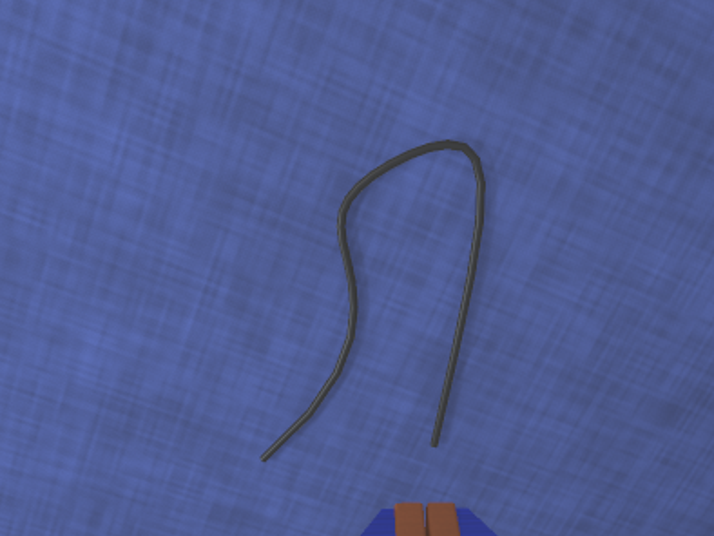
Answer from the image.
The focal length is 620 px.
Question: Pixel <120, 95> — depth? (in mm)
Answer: 321 mm

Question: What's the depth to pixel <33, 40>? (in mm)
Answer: 315 mm

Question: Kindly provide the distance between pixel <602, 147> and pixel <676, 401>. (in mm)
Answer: 163 mm

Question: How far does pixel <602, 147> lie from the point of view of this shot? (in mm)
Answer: 322 mm

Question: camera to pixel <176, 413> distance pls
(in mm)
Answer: 368 mm

